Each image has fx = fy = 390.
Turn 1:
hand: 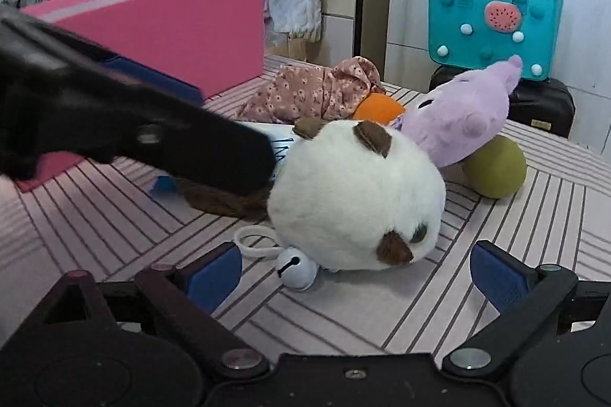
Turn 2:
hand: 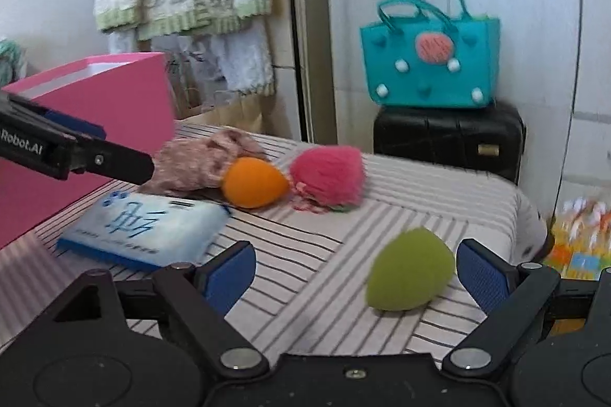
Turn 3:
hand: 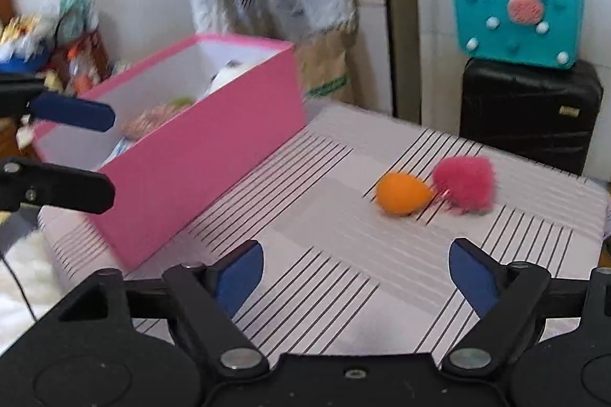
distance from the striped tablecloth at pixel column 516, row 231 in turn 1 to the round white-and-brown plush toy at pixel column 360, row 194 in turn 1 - 12.1 centimetres
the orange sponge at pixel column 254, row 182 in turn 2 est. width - 4.6 centimetres
